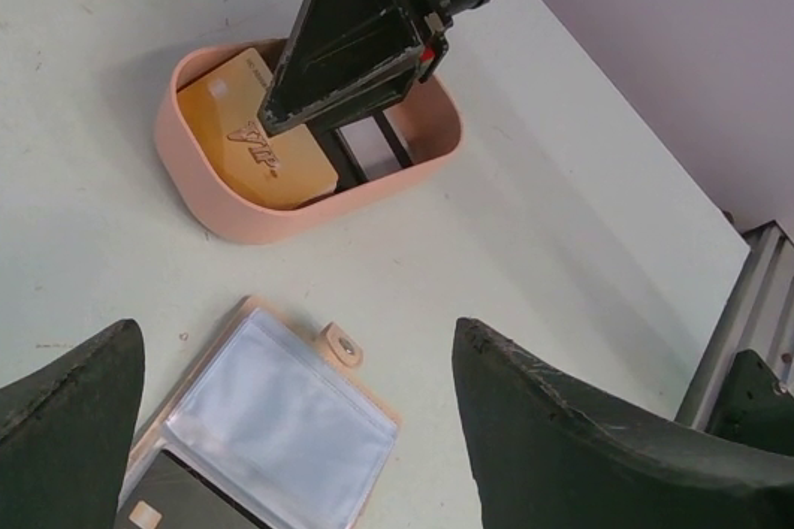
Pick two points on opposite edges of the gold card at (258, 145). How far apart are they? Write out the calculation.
True span: about 8.5 cm
Opposite edges: (211, 68), (297, 207)
Span in the image = sqrt((297 - 211)^2 + (207 - 68)^2) = 163 px
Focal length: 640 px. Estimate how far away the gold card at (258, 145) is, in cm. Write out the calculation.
Distance = focal length * true span / span in the image = 640 * 8.5 / 163 = 33.4 cm
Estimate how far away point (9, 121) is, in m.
0.307
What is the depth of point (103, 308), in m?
0.290
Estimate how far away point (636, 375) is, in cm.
44.7
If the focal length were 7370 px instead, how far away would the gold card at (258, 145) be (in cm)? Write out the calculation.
Distance = focal length * true span / span in the image = 7370 * 8.5 / 163 = 384.3 cm
